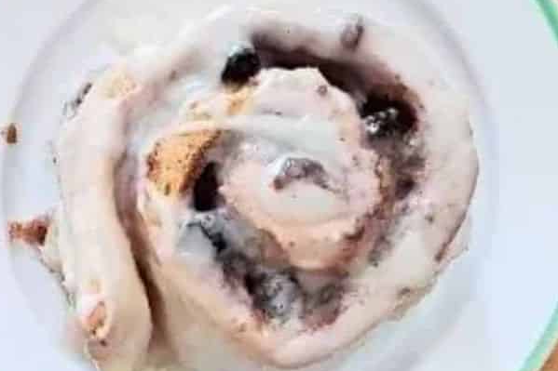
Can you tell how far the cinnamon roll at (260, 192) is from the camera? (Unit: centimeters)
That's 70 cm.
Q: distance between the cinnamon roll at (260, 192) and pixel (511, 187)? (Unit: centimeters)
roughly 9 cm
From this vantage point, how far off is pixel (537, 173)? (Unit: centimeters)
Around 75 cm.
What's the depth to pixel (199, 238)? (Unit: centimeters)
Close to 71 cm.
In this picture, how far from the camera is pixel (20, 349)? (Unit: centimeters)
76 cm from the camera.
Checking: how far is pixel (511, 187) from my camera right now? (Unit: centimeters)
It's about 76 cm away.
